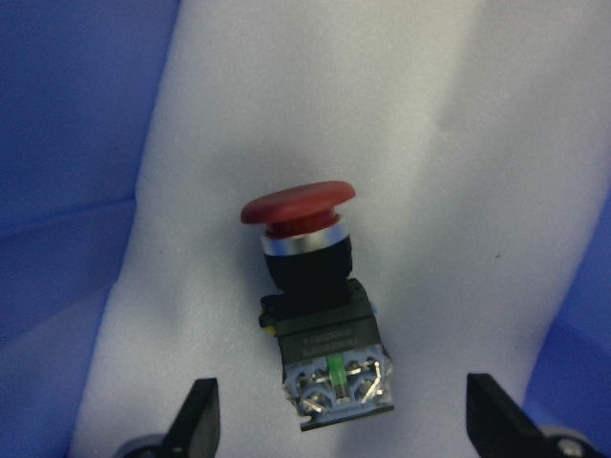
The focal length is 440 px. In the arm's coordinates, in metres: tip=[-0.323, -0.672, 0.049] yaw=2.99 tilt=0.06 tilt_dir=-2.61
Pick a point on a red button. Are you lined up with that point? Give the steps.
Red button: at (298, 210)
Going straight down, the gripper lands at: (340, 388)
Gap right in the picture ≈ -0.013 m
Gap up in the picture ≈ 0.066 m
Picture right, in the arm's axes = (cos(yaw), sin(yaw)) = (cos(2.99), sin(2.99)) = (-0.989, 0.151)
Picture up, in the arm's axes = (-sin(yaw), cos(yaw)) = (-0.151, -0.989)
Move = gap right × picture right + gap up × picture up = -0.013 × (-0.989, 0.151) + 0.066 × (-0.151, -0.989) = (0.003, -0.067) m
New position = tip + move = (-0.323, -0.672) + (0.003, -0.067) = (-0.320, -0.739) m
Distance to move = √(0.003² + (-0.067)²) = 0.067 m
Lined up (within 0.02 m)? 0.067 ≥ 0.02, so no
